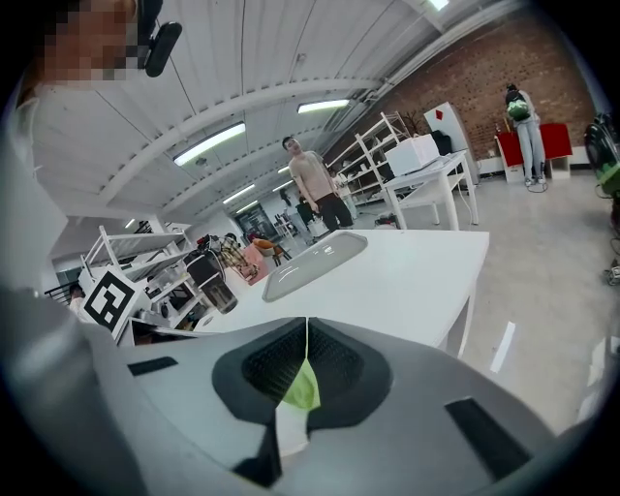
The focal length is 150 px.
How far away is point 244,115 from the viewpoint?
1.886 metres

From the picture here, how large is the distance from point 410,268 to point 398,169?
4.271 ft

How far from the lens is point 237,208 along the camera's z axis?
501.5cm

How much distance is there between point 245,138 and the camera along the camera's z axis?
100.67 inches

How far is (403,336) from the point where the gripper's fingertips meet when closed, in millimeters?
141

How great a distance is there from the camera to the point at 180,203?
2969 millimetres

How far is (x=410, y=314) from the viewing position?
0.159m

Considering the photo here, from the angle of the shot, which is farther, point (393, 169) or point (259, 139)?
point (259, 139)

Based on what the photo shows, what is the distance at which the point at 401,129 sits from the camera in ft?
7.985

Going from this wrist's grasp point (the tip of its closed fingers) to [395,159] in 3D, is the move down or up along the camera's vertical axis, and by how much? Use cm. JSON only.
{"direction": "up", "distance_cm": 81.6}

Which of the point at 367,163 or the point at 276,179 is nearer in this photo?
the point at 367,163

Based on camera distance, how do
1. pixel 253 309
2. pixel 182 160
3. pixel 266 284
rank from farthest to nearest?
pixel 182 160 > pixel 266 284 > pixel 253 309

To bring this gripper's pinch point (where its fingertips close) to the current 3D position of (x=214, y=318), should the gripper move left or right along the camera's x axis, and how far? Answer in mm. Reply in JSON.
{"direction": "left", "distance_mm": 342}

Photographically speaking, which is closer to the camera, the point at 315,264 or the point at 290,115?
the point at 315,264

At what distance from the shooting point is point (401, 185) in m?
1.011

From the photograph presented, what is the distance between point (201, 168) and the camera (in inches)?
102.03

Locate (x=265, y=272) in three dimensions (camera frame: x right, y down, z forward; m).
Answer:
(-0.617, 0.412, 2.245)

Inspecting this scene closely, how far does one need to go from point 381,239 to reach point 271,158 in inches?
192.22

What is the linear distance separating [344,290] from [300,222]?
349.0 centimetres

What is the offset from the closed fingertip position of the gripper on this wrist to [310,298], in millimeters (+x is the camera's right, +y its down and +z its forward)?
(19, 63, 207)

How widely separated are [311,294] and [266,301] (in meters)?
0.149

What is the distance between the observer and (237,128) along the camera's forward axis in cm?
169.6

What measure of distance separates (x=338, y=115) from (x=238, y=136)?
2.568 metres

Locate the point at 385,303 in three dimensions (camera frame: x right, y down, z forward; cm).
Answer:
(12.3, 8.8, 19.9)

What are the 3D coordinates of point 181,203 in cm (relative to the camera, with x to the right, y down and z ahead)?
(-320.1, -111.4, 304.5)

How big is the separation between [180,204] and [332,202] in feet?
12.515

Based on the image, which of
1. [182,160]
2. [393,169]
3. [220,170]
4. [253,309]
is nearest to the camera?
[253,309]
